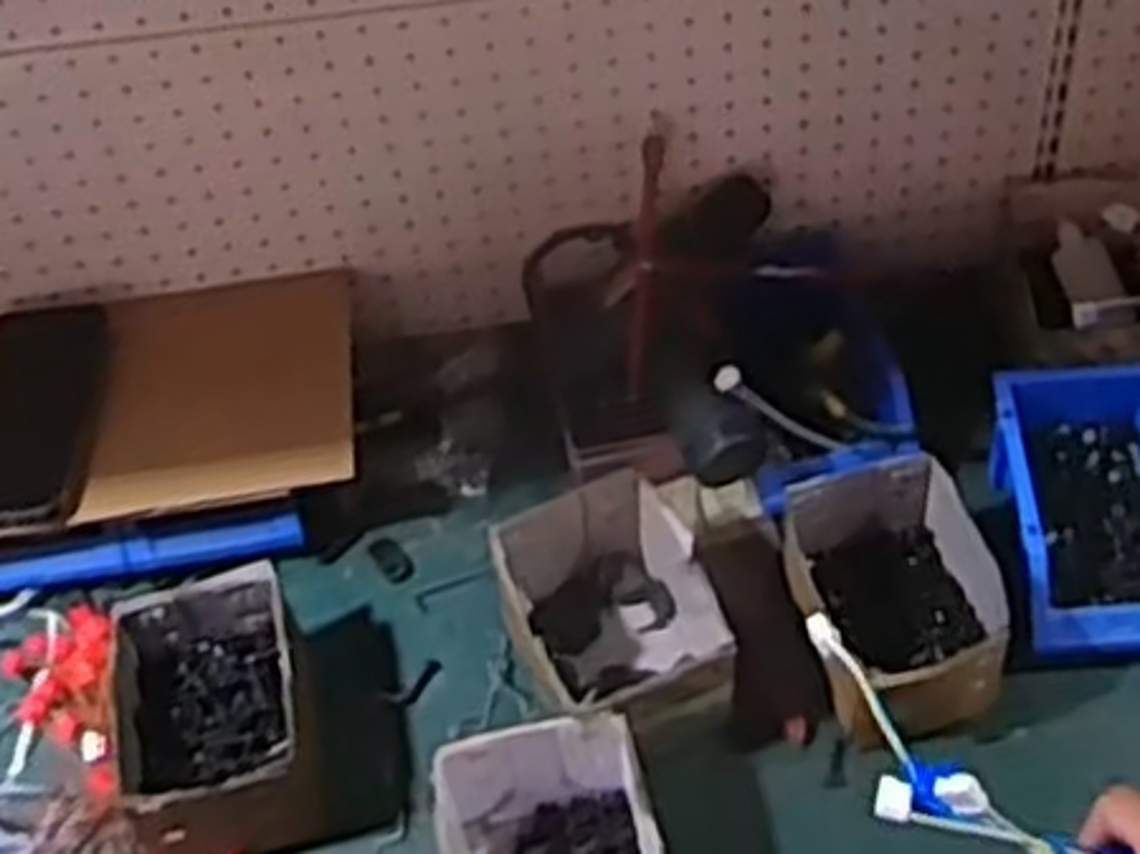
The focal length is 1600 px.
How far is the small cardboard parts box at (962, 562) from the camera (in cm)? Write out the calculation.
Edges: (855, 469), (950, 734)
Real span ≈ 17.7 cm
Apparent span = √((950 − 855)² + (734 − 469)²) = 282 px
Distance = focal length × real span / apparent span = 1600 × 17.7 / 282 = 100.4 cm
